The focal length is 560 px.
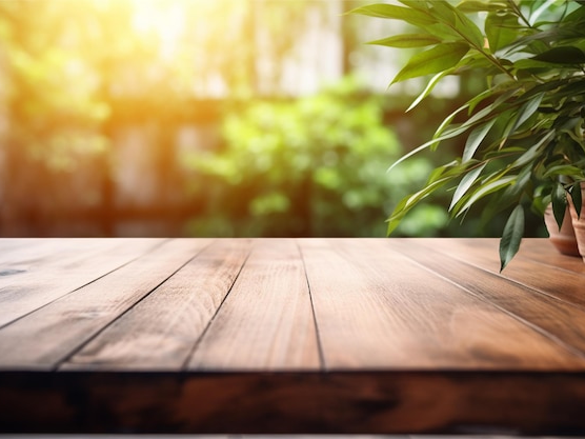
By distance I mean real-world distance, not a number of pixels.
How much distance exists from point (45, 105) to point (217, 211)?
4.34ft

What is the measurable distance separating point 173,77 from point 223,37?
0.47 metres

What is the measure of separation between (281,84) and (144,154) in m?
1.10

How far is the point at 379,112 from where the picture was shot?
3868 millimetres

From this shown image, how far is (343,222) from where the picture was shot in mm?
3615

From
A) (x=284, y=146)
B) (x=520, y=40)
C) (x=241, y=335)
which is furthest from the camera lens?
(x=284, y=146)

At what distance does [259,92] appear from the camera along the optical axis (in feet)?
13.0

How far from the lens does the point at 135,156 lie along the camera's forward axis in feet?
13.3

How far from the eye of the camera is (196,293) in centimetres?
67

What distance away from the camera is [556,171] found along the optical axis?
2.35 ft

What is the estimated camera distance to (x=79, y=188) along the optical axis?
396 cm

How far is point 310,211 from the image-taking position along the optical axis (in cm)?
362

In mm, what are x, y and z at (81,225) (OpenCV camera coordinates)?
(-1469, 44, 3942)

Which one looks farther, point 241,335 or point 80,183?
point 80,183

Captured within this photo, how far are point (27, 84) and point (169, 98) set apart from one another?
0.91 meters

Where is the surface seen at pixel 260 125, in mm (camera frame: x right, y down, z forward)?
(-211, -616, 3709)

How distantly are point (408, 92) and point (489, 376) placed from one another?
363 centimetres

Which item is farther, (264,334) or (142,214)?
(142,214)

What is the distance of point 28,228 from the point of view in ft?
12.8

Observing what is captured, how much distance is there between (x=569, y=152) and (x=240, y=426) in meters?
0.60

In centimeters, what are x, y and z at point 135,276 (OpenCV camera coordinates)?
(-22, 8, 79)

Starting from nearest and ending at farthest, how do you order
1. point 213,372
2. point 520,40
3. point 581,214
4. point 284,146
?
point 213,372 → point 520,40 → point 581,214 → point 284,146

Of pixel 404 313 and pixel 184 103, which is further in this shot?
pixel 184 103
